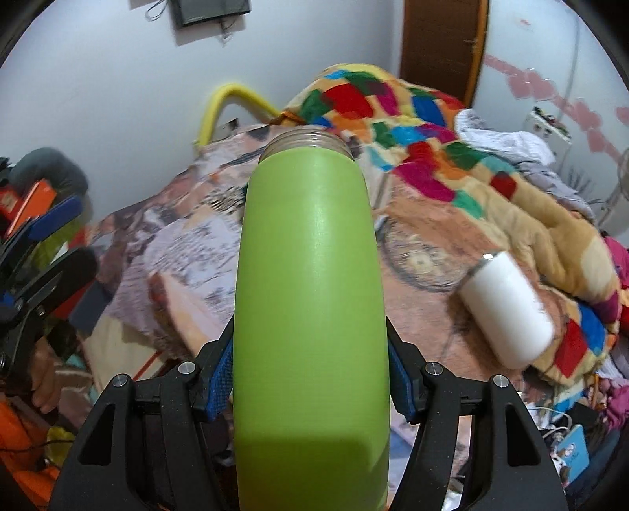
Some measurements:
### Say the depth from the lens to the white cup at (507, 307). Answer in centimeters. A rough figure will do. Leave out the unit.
19

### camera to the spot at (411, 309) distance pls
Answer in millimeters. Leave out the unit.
281

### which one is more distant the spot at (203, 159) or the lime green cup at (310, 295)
spot at (203, 159)

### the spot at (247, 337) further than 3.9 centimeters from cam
Yes.

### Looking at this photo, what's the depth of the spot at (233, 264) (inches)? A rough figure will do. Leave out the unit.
14

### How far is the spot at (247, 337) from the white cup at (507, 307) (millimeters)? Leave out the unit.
265

